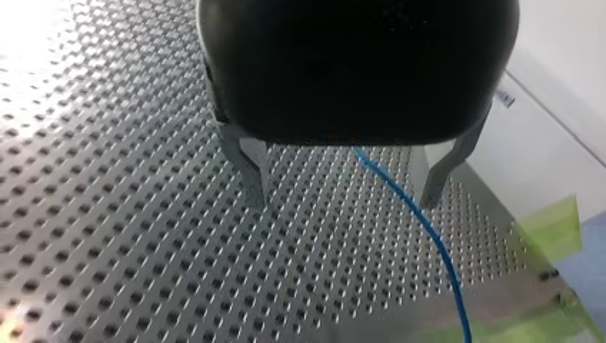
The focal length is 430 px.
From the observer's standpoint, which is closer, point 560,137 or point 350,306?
point 350,306

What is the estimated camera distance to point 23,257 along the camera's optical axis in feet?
0.929

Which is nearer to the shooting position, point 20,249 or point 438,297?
point 20,249

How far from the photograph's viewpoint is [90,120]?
15.33 inches

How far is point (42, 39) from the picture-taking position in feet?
1.408

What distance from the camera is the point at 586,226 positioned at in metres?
0.807

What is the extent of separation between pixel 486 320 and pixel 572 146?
2.314 ft

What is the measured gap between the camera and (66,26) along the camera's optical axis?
0.461 metres

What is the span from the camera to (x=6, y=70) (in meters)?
0.381

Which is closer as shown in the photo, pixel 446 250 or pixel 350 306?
pixel 350 306

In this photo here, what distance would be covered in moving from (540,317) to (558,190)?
0.608 meters

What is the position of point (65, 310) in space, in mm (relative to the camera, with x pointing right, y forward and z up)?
(-152, 273, -79)

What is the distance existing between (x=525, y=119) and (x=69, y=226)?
1.046 meters

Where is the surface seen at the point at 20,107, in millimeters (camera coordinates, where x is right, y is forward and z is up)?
(-239, 361, 64)

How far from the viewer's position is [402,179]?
56.8 cm

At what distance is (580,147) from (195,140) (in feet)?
2.941

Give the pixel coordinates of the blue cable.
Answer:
(420, 220)

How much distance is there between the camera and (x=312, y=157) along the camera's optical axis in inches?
19.87
